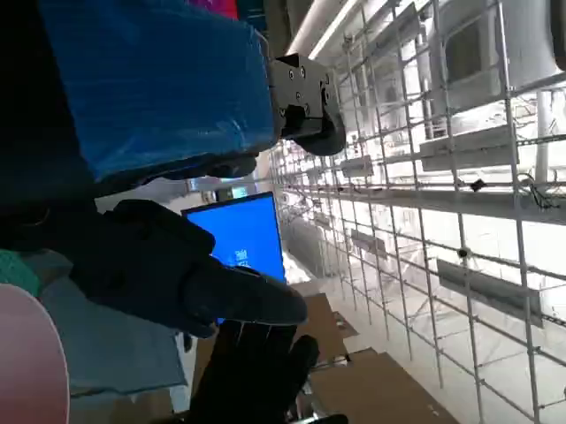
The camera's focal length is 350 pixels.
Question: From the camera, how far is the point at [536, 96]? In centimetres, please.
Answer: approximately 223 centimeters

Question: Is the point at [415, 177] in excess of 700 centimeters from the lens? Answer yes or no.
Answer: no

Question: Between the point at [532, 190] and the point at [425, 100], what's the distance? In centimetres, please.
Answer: approximately 136 centimeters

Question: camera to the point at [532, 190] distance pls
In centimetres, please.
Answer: approximately 231 centimeters

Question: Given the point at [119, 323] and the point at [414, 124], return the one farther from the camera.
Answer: the point at [414, 124]

